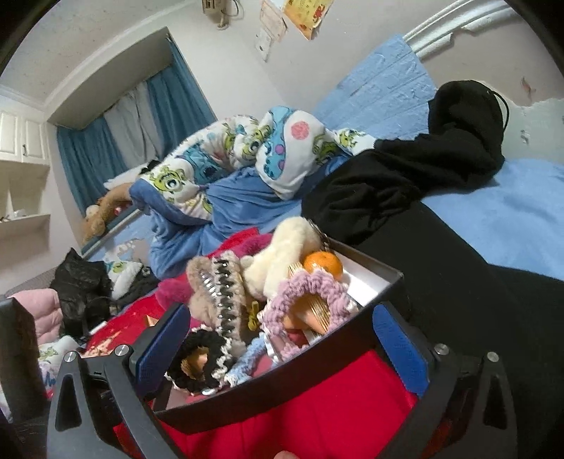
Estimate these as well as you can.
From pixel (x=300, y=236), how far is pixel (x=265, y=318) (cm)?
10.0 centimeters
camera to pixel (x=212, y=209) distance pls
Report lengths in cm.
95.8 centimeters
Of pixel (x=300, y=232) and pixel (x=372, y=215), which lies nearer to the camera?
pixel (x=300, y=232)
Verify: pixel (x=132, y=91) has smaller depth from the camera than pixel (x=300, y=236). Return a boolean.
false
Please tell me the depth of pixel (x=265, y=318) as seen from the camera. Report lengths in cm.
14.4 centimeters
